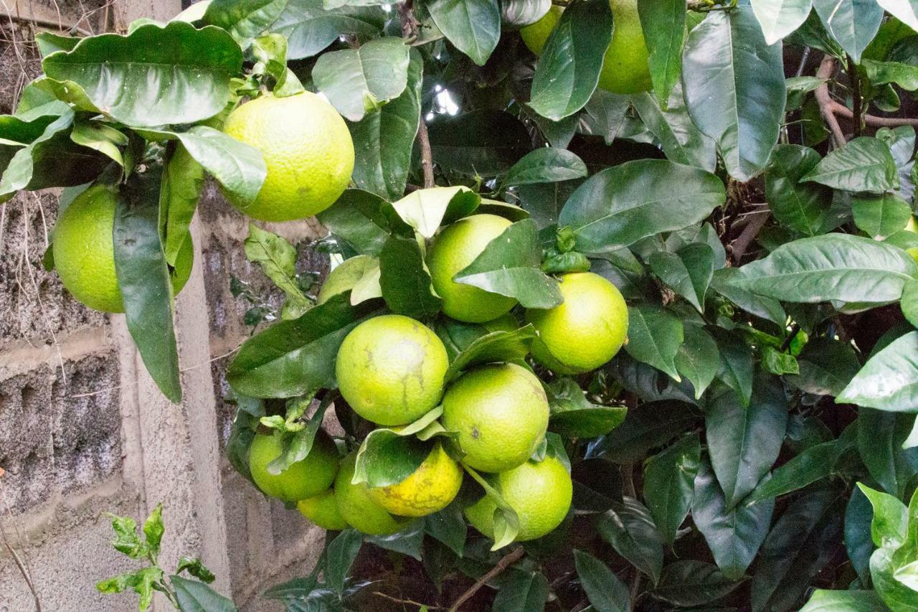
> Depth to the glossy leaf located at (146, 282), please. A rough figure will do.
0.59 meters
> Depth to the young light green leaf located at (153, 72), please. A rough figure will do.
0.57 meters
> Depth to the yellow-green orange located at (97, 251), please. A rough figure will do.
0.59 meters
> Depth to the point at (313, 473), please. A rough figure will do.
0.77 meters
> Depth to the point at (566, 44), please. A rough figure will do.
0.74 meters
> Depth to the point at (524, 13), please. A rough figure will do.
0.76 meters
